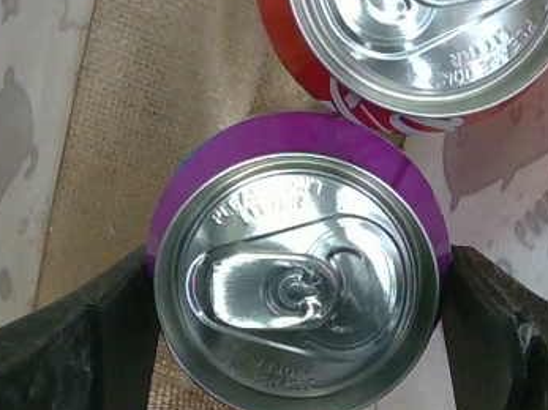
Input: How much distance separates the camera from the spot at (177, 328)?
Output: roughly 4.7 inches
Input: what's the gap in depth from the spot at (92, 396) to the spot at (5, 147)
Output: roughly 3.2 inches
Input: Work out how far the spot at (532, 57) is from the camera's viewpoint.
Output: roughly 4.1 inches
Input: Report the depth value at the spot at (332, 324).
Output: roughly 4.6 inches
Input: I'm wondering how far the spot at (10, 190) is from the spot at (92, 396).
Output: roughly 4.3 inches
